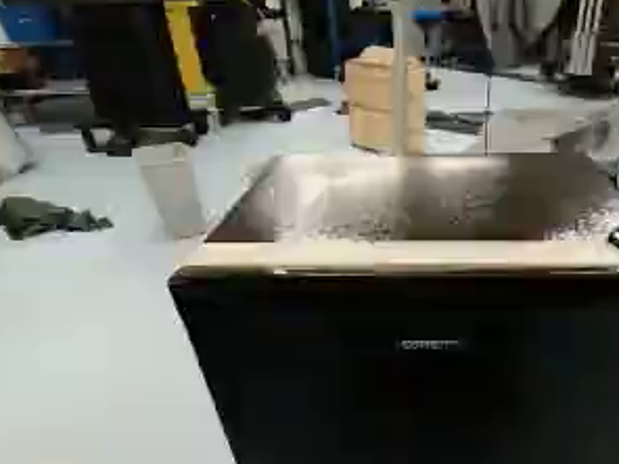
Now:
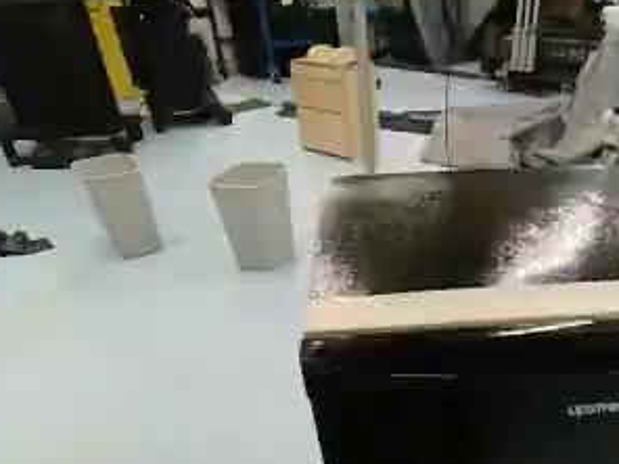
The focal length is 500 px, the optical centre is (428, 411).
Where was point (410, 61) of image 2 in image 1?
[474, 64]
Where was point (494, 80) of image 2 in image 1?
[554, 83]
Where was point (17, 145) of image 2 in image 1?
[95, 133]
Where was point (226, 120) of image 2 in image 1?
[286, 117]
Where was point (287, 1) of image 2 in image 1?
[356, 3]
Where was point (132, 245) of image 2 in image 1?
[181, 227]
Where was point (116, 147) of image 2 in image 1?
[183, 138]
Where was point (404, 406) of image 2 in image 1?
[259, 333]
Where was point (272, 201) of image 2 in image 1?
hidden
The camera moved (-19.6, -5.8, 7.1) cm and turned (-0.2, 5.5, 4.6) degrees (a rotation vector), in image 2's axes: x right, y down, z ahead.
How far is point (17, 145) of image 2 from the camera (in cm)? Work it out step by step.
Match in image 1: (95, 133)
Lens distortion: too large to triangulate
Depth ~ 411.2 cm
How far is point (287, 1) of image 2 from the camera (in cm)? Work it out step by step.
Match in image 1: (356, 3)
Lens distortion: too large to triangulate
Depth ~ 598.4 cm
